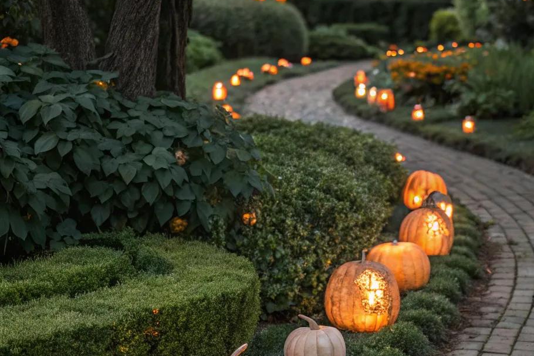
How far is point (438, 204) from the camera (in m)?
8.22
